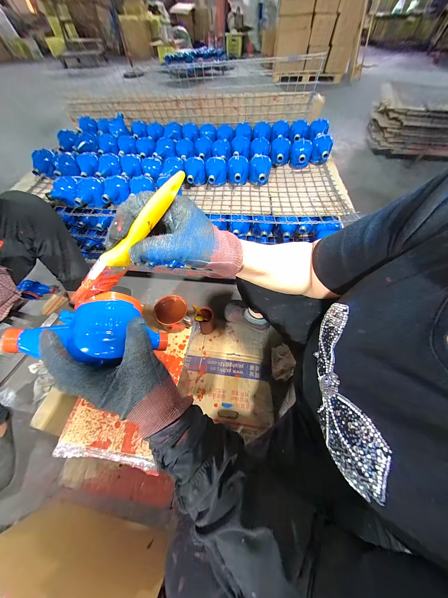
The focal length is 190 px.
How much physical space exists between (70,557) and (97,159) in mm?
1192

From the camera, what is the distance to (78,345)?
205 mm

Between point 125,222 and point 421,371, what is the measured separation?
28.8 cm

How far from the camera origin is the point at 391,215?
0.702 feet

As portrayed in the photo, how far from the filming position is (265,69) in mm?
764

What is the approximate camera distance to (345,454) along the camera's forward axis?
0.610ft

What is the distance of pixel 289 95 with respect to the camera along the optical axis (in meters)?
0.84

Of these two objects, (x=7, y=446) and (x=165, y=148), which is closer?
(x=7, y=446)

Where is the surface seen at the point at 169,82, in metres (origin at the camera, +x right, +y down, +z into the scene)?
(-0.256, -1.012, 0.898)

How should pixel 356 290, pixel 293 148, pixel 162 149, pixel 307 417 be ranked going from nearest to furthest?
pixel 356 290 → pixel 307 417 → pixel 293 148 → pixel 162 149

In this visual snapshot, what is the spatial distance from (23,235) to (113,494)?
824 mm

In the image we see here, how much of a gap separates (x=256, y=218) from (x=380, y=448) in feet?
2.13

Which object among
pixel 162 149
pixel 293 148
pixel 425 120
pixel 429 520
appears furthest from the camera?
pixel 425 120

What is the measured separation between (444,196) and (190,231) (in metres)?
0.23

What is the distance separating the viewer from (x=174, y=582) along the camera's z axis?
0.20 metres

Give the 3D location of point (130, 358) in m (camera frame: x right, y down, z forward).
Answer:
(-0.099, 0.063, 0.204)

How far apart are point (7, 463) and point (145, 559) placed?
1.724 feet

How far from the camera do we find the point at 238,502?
0.18m

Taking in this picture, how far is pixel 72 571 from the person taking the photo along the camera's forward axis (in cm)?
39.3

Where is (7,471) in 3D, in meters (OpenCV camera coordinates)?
(-0.672, 0.536, 0.598)

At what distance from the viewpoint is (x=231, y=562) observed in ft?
0.55

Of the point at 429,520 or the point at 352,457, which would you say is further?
the point at 352,457

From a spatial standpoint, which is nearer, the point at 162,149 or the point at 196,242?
the point at 196,242
